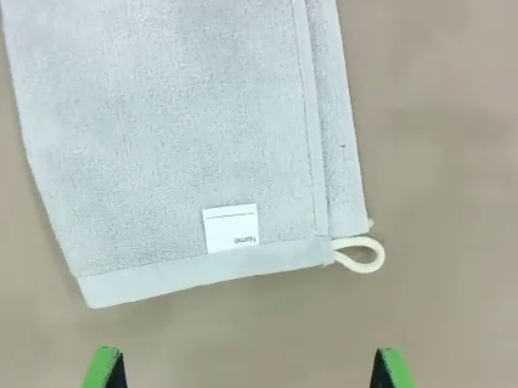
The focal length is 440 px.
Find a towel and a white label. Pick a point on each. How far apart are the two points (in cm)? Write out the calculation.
Towel: pixel (176, 58), depth ≈ 22.5 cm
White label: pixel (232, 224), depth ≈ 25.8 cm
Gap across the image ≈ 9.5 cm
Depth gap = 25.8 - 22.5 = 3.3 cm
Distance = sqrt(gap across the image^2 + depth gap^2) = sqrt(9.5^2 + 3.3^2) = 10.1 cm
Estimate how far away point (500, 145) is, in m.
0.250
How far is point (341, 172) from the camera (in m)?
0.251
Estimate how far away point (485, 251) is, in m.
0.274
